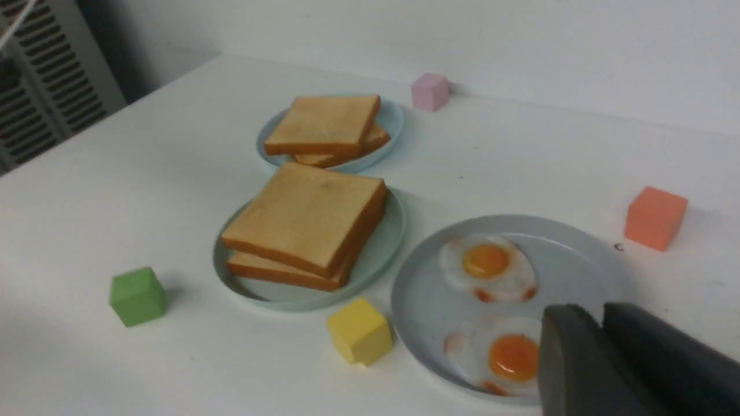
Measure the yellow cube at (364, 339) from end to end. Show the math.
Real size ≈ 4.6 cm
Edge pixels: (342, 309), (378, 358)
Apparent size = √((378 - 342)² + (358 - 309)²) = 61 px
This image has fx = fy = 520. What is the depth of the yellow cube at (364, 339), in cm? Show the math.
Distance from the camera = focal length · real size / apparent size = 520 · 4.6 / 61 = 39.2 cm
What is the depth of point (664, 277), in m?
0.423
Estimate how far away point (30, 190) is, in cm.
70.7
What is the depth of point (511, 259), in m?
0.454
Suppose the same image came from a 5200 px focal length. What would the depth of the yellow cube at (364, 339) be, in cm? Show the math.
Distance from the camera = focal length · real size / apparent size = 5200 · 4.6 / 61 = 392.1 cm
